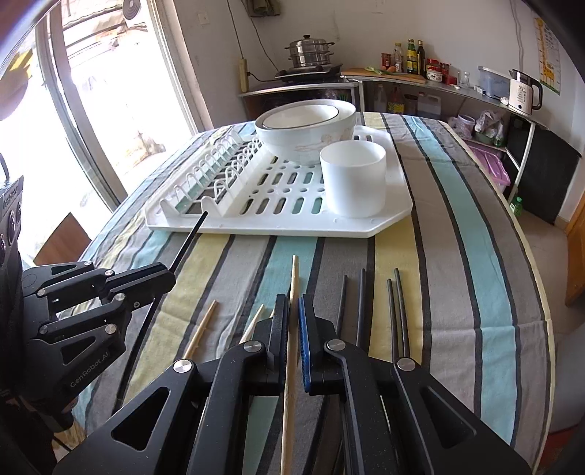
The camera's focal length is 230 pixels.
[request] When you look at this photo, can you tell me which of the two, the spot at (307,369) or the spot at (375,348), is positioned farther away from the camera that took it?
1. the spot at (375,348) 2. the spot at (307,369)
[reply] 1
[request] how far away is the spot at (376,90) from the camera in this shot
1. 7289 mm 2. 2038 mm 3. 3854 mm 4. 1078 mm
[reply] 4
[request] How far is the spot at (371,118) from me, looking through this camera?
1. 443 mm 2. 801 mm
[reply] 1
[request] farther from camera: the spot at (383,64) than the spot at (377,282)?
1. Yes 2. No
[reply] 1
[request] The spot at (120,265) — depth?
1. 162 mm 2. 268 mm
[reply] 2
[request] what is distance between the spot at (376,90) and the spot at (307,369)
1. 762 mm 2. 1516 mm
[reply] 2
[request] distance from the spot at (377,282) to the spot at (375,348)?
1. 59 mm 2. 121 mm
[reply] 1
